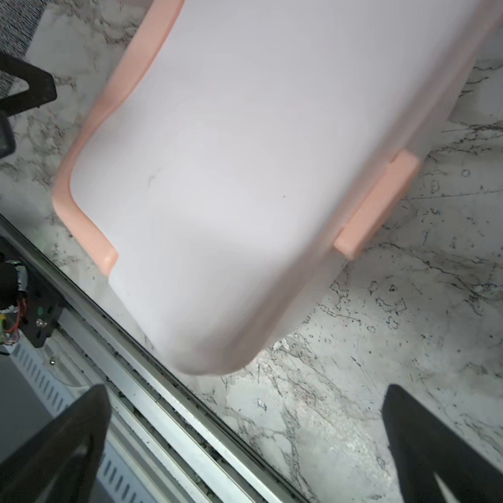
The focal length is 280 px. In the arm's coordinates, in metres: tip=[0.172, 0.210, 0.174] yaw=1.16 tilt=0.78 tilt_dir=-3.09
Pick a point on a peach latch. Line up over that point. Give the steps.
Peach latch: pixel (392, 185)
Going straight down, the gripper lands at: (324, 349)
Error right in the picture ≈ 0.051 m
Error up in the picture ≈ 0.071 m
Picture right, in the arm's axes = (cos(yaw), sin(yaw)) = (cos(1.16), sin(1.16)) = (0.399, 0.917)
Picture up, in the arm's axes = (-sin(yaw), cos(yaw)) = (-0.917, 0.399)
Move = error right × picture right + error up × picture up = 0.051 × (0.399, 0.917) + 0.071 × (-0.917, 0.399) = (-0.045, 0.075) m
Target = tip + move = (0.172, 0.210) + (-0.045, 0.075) = (0.127, 0.285) m
Distance to move = √((-0.045)² + 0.075²) = 0.087 m
Lined up before moving (within 0.02 m)? 0.087 ≥ 0.02, so no
